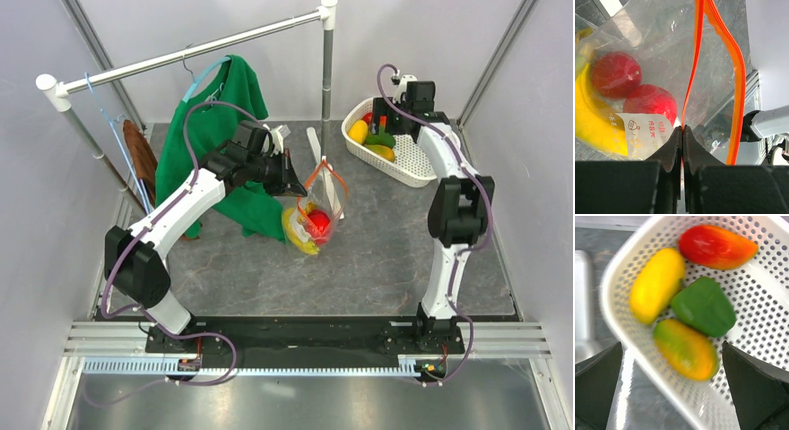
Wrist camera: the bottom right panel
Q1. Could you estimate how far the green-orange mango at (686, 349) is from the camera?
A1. 9.2 inches

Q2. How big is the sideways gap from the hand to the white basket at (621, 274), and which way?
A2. 2.8 inches to the left

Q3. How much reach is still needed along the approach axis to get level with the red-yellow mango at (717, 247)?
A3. 6.2 inches

